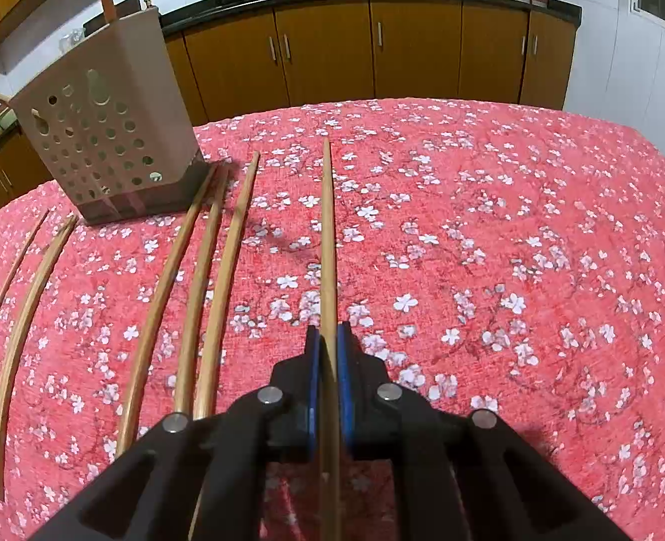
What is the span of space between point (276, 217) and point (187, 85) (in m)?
1.276

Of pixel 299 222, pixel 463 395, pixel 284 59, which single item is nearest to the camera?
pixel 463 395

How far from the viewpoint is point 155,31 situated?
0.126 m

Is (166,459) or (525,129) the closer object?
(166,459)

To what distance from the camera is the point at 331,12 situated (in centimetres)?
88.6

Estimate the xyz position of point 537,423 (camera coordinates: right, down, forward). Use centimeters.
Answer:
(8.6, 6.5, 9.6)

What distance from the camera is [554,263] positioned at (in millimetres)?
144

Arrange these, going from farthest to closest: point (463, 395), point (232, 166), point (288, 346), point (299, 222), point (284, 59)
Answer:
point (284, 59), point (232, 166), point (299, 222), point (288, 346), point (463, 395)

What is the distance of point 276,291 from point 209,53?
128.1 centimetres

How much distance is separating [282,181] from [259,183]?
1.7 centimetres

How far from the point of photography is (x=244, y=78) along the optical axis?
3.489 ft

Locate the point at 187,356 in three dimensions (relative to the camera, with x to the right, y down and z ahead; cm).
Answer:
(-6.9, 4.1, 13.1)

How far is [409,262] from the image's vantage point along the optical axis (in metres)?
0.156

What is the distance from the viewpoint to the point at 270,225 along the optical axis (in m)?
0.183

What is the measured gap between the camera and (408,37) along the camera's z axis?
38.90 inches

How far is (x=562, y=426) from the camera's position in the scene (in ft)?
0.300

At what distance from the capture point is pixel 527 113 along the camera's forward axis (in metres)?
0.275

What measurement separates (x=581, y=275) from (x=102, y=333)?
0.284 meters

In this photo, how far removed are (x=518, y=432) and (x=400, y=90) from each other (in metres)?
1.419

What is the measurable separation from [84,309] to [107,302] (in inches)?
0.94

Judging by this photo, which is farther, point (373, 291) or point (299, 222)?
point (299, 222)

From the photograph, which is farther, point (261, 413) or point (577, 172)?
point (577, 172)

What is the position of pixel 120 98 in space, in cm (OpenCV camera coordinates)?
(-12.6, -10.1, 12.9)
